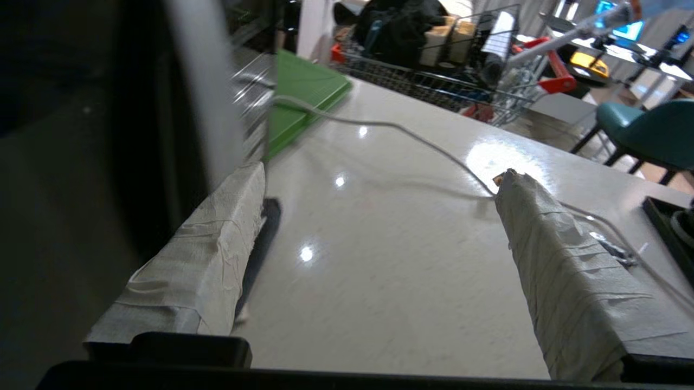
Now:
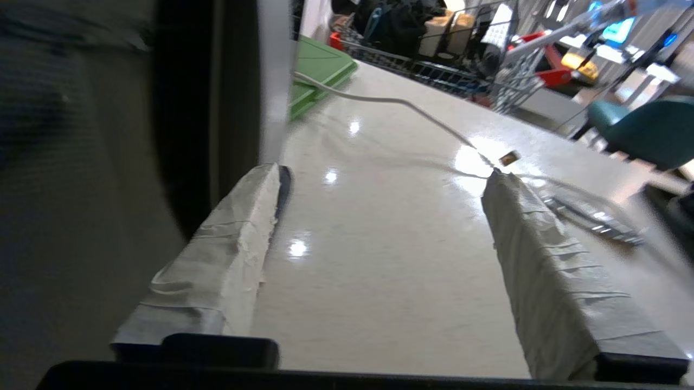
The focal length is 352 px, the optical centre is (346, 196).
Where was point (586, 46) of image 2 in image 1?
[595, 47]
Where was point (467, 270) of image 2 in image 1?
[453, 297]
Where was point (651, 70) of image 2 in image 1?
[664, 69]
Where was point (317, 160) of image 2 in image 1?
[309, 186]
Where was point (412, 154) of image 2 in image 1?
[404, 175]
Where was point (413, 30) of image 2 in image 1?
[413, 41]
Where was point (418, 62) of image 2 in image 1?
[419, 72]
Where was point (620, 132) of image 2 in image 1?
[630, 135]
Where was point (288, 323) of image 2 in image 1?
[271, 358]
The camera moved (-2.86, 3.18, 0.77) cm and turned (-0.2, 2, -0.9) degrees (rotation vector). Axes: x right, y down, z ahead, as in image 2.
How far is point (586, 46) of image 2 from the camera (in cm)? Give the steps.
Same point in image 1: (595, 47)
Lens distortion: small
With the camera's turn undone = (595, 47) rotated by (0.2, -2, 0.9) degrees = (580, 53)
Disparity in y = 53 - 46 = 7 px, too small to triangulate
Depth ≈ 207.2 cm
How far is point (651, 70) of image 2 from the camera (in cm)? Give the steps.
Same point in image 1: (664, 69)
Lens distortion: small
With the camera's turn undone = (664, 69) rotated by (0.2, -2, 0.9) degrees = (645, 76)
Disparity in x = 645 - 651 = -6 px, too small to triangulate
Depth ≈ 209.9 cm
